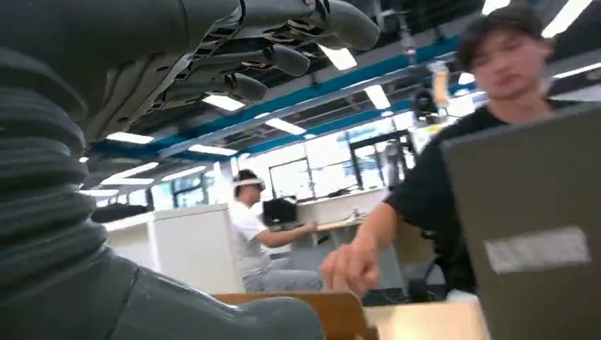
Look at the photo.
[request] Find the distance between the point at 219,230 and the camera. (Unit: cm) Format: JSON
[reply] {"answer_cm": 60.4}
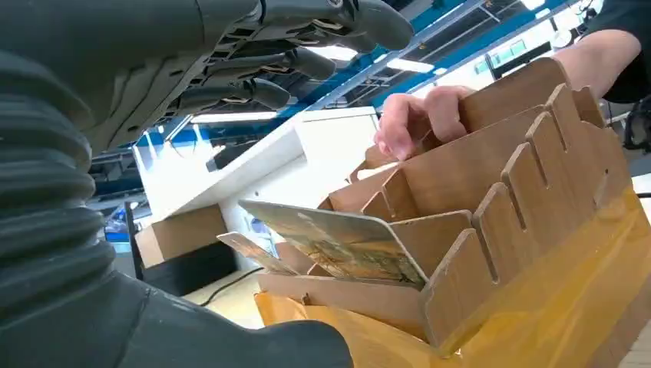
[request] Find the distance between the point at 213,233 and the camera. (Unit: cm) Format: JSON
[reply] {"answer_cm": 101.8}
